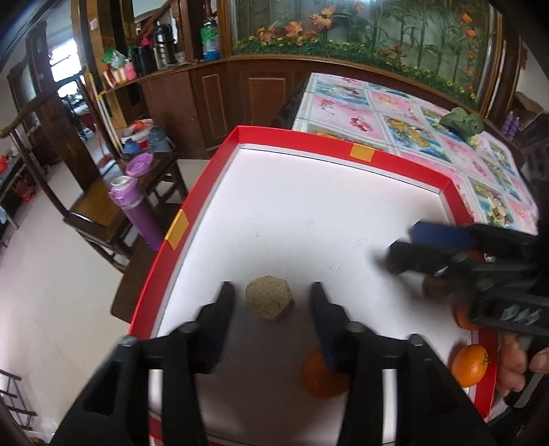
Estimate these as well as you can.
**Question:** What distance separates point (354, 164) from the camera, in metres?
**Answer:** 0.208 metres.

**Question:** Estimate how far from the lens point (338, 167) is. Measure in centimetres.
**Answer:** 20.6 centimetres.

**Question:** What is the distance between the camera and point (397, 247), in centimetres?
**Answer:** 12.2 centimetres.

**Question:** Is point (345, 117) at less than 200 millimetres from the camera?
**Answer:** No.

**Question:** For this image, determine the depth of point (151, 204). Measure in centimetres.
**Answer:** 39.7 centimetres.

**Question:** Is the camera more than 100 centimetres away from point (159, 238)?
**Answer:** No.

